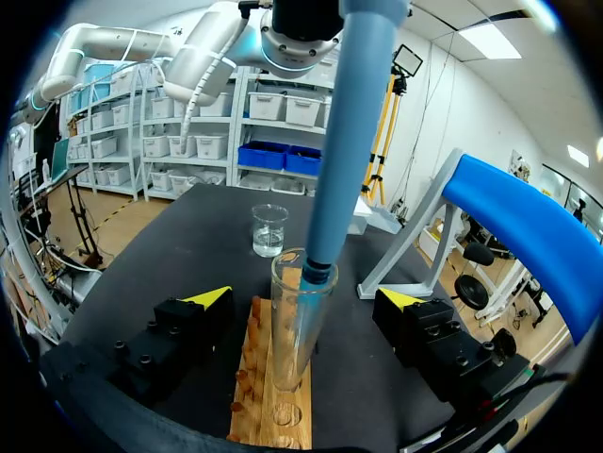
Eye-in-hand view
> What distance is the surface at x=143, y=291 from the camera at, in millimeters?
223
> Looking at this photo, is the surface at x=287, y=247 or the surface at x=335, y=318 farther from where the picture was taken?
surface at x=287, y=247
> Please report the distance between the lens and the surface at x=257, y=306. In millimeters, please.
198
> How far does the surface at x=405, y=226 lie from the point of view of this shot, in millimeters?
263
